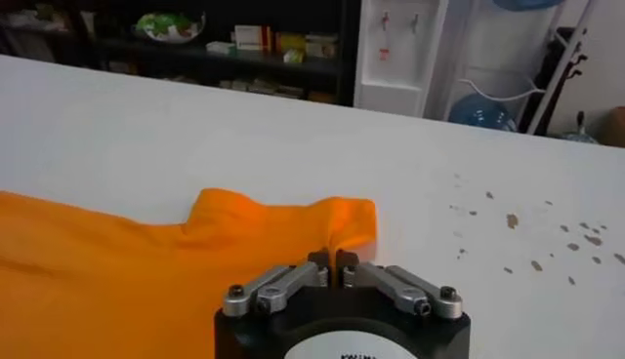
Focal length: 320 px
Looking through the camera, point (31, 187) is about 28 cm away.
The real-world distance between point (119, 247) and point (115, 215) is approximately 4 cm.
From the lens, point (543, 330) is about 19 cm away.
Between point (72, 90) and point (115, 215), the lens is nearest to point (115, 215).
Point (119, 247) has a depth from the camera of 23 cm.
Seen from the camera, point (172, 143) lies at a depth of 34 cm.
The distance from the camera to point (24, 273) is 21 cm.
The Euclidean distance from point (24, 273) to point (543, 330) measures 33 cm.
